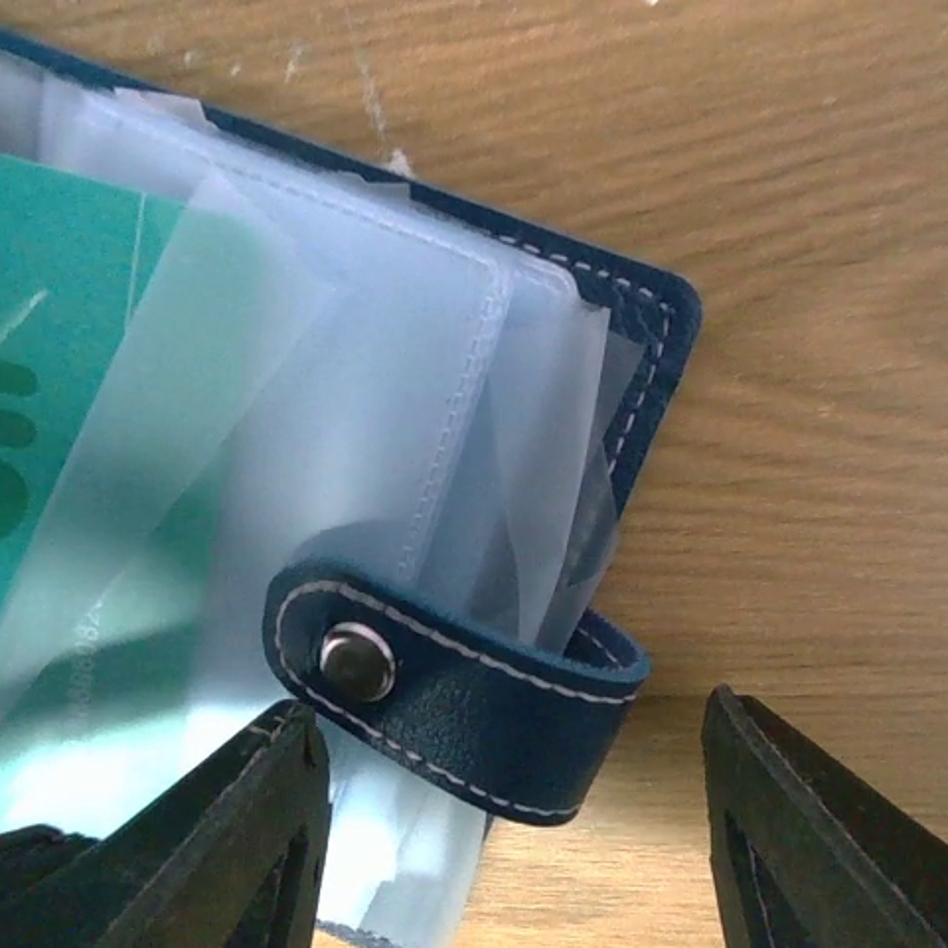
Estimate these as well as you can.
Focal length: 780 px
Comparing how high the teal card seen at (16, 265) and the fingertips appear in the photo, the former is higher.
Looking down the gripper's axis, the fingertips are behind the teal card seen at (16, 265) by 1.3 cm.
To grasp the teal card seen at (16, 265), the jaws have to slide left.
